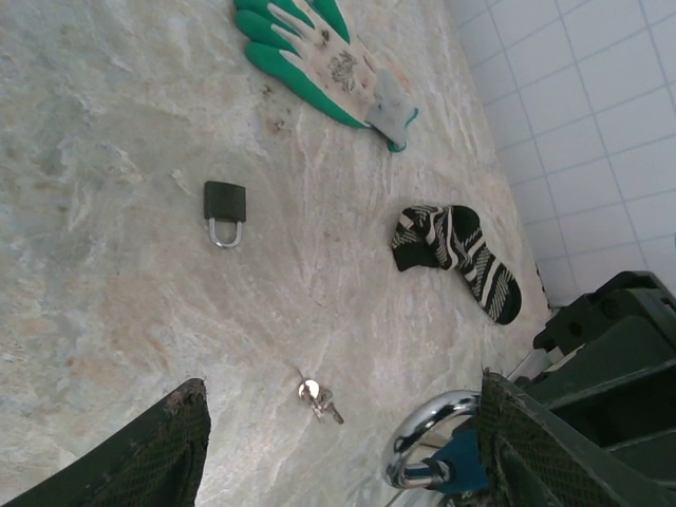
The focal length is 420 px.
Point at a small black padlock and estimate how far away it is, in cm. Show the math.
Pixel: (224, 198)
Opposite edges: (224, 183), (224, 247)
Size in pixels = 247 - 183 = 64 px
Actual size: about 4.9 cm
Depth = focal length * actual size / size in pixels = 420 * 4.9 / 64 = 32.2 cm
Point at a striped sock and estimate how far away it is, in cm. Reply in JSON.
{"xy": [435, 237], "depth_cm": 45.3}
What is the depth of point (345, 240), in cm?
40.0
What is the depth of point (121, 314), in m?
0.266
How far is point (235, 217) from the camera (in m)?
0.318
